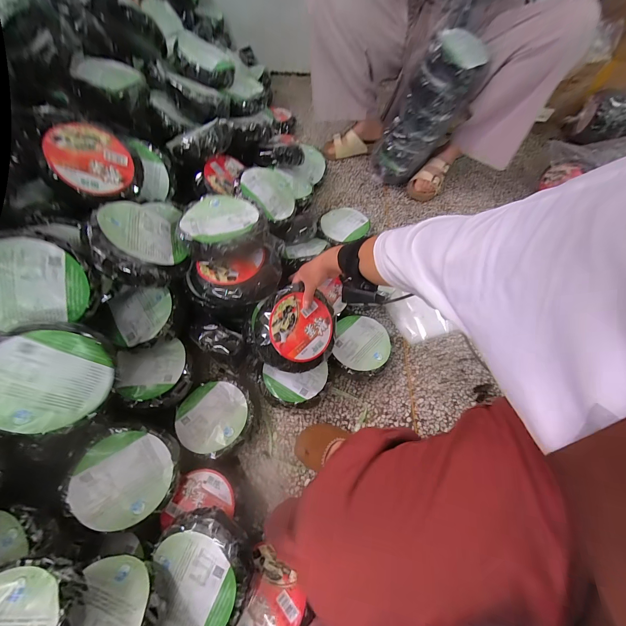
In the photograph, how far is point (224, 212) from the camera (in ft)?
1.970

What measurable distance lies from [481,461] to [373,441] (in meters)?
0.093

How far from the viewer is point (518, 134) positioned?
0.813 m

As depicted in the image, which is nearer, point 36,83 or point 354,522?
point 354,522

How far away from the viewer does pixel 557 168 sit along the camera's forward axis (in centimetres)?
91.6

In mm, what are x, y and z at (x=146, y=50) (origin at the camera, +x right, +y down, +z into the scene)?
(-519, -821, 887)

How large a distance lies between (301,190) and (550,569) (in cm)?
94.0

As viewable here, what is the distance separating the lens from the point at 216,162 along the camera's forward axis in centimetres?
76.7

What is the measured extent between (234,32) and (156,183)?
5.180 feet

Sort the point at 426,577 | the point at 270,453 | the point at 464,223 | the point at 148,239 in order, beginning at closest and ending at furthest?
the point at 426,577, the point at 464,223, the point at 148,239, the point at 270,453

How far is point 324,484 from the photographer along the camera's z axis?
24.8 cm

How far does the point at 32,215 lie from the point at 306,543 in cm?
69.4

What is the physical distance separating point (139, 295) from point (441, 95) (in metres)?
0.950

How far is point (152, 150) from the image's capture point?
0.675m

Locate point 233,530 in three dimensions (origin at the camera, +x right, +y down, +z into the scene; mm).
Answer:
(-134, 368, 478)

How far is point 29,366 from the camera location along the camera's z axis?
41.1 centimetres

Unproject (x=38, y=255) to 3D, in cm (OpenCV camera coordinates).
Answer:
(-43.4, -9.0, 44.8)

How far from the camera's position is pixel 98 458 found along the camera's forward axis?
49.9cm

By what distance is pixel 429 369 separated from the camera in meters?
0.756

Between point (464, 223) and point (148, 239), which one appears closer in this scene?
point (464, 223)

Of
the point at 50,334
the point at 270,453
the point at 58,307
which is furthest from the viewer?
the point at 270,453

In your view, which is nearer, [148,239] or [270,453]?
[148,239]

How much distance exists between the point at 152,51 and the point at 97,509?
1.239m
